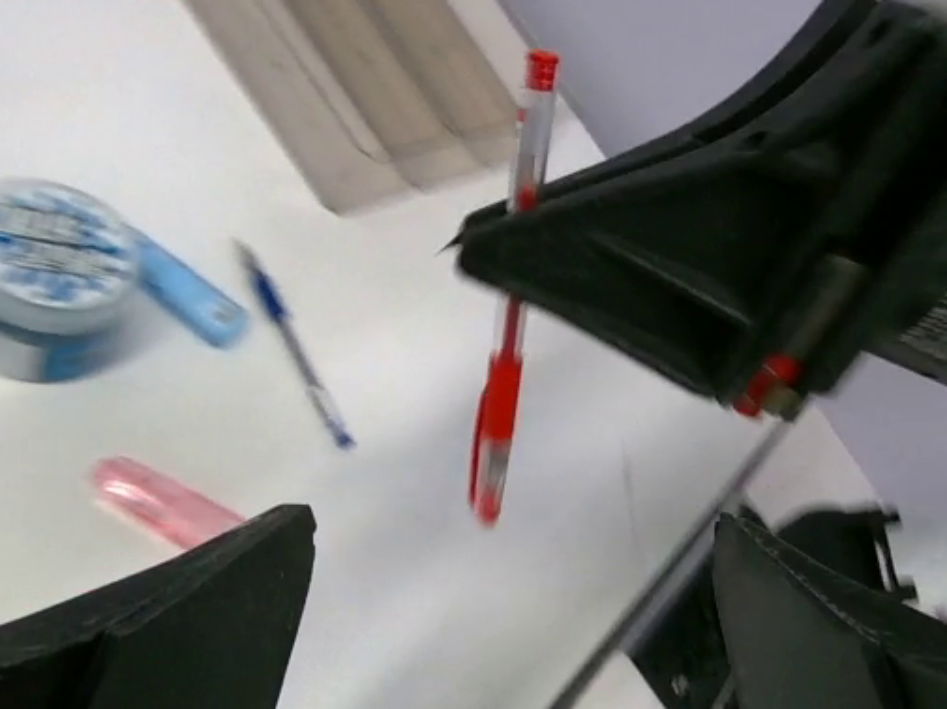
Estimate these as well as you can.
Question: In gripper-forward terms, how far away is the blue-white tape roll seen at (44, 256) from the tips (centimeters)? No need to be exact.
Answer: The blue-white tape roll seen at (44, 256) is 17 centimeters ahead.

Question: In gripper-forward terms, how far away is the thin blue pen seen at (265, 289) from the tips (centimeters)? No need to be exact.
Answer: The thin blue pen seen at (265, 289) is 26 centimeters ahead.

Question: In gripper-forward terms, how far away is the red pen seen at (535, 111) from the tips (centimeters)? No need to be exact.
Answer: The red pen seen at (535, 111) is 9 centimeters ahead.

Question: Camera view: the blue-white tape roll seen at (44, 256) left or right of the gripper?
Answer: Left.

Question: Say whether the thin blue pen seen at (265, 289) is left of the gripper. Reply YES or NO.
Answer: YES

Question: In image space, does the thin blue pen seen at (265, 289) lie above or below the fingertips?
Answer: In the image, the thin blue pen seen at (265, 289) is above the fingertips.

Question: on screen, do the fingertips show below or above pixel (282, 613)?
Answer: The fingertips appear above pixel (282, 613) in the image.

